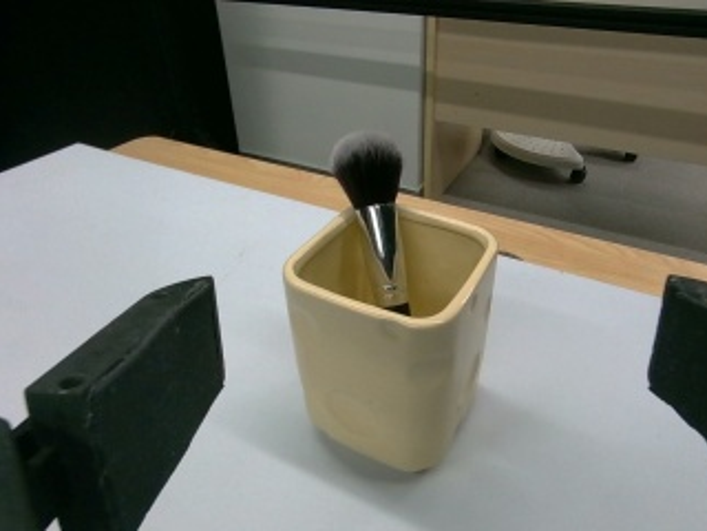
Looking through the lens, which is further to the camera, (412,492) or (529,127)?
(529,127)

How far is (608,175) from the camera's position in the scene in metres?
1.827

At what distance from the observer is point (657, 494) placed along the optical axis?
0.223 metres

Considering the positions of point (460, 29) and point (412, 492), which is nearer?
point (412, 492)

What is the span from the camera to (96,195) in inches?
20.51

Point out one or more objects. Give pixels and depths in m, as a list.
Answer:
- makeup brush (370, 209): 0.233 m
- cream square cup (392, 337): 0.183 m

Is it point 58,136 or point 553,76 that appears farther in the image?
point 58,136

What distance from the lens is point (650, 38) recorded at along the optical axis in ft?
3.523

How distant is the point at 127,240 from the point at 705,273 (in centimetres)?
50.7

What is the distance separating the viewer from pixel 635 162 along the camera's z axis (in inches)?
75.21

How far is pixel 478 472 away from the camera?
0.242 m

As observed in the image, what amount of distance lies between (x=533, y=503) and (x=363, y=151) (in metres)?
0.188

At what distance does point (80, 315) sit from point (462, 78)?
1.284 m

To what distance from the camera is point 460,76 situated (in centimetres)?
138.3

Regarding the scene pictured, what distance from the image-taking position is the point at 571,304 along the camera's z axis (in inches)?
13.35

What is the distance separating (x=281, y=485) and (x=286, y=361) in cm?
8.4

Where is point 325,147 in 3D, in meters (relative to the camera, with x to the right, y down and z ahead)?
(-0.096, -0.431, 1.767)

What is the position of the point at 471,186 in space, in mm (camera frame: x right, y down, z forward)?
(455, -301, 1810)
